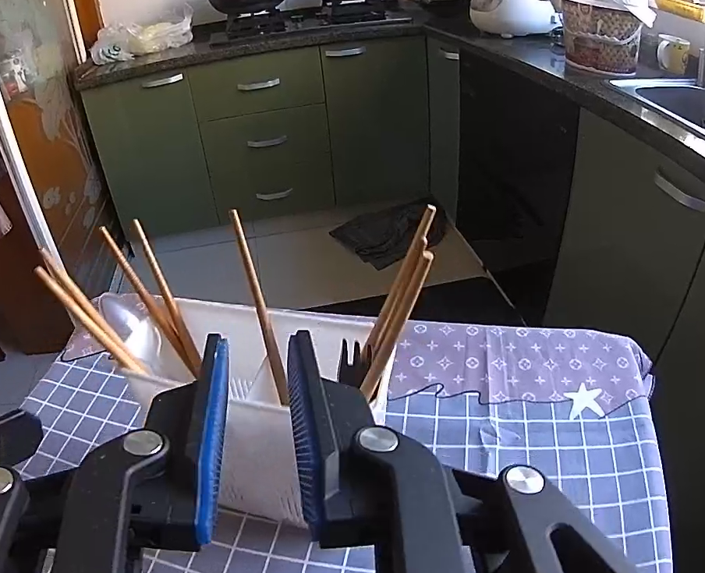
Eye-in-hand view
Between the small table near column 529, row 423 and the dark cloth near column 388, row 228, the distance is 5.2 ft.
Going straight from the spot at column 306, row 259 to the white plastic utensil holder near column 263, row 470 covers 5.2 ft.
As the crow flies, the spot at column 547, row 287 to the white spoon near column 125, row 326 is 3.8 ft.
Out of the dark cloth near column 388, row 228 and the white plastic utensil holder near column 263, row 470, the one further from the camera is the dark cloth.
